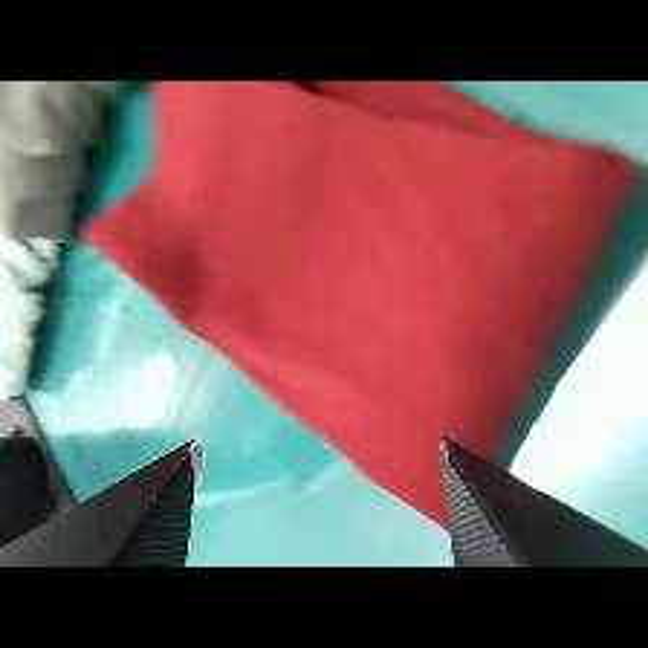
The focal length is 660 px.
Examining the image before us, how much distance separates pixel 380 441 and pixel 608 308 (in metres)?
0.122

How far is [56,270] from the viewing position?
64.3 cm

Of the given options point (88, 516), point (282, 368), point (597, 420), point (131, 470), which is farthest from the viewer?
point (131, 470)

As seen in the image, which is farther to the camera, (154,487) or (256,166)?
(256,166)

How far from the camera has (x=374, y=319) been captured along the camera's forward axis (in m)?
0.342

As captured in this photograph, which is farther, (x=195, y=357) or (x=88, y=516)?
(x=195, y=357)

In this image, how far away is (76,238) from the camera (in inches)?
24.28

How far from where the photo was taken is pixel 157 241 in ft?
1.519

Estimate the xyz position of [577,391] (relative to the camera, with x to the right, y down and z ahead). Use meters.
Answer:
(0.129, 0.014, 0.289)

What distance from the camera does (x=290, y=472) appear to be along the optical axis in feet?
1.356

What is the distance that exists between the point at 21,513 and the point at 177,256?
0.295 metres

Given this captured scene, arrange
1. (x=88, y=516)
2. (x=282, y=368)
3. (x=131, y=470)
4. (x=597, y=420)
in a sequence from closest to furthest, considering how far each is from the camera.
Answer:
(x=88, y=516), (x=597, y=420), (x=282, y=368), (x=131, y=470)

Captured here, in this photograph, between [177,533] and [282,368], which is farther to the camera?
[282,368]

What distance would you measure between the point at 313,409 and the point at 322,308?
0.187 ft

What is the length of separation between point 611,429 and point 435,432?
0.075 m

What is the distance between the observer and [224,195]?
42.7 cm

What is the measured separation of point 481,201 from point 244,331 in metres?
0.167

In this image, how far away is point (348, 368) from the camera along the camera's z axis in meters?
0.352

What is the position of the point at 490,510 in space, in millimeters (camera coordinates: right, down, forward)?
(40, 29, 127)

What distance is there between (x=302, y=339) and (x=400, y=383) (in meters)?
0.073

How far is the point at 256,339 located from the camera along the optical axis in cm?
40.4

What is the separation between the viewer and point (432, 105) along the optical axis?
0.332 meters

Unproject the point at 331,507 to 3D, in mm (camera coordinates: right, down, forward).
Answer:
(29, 87, 389)
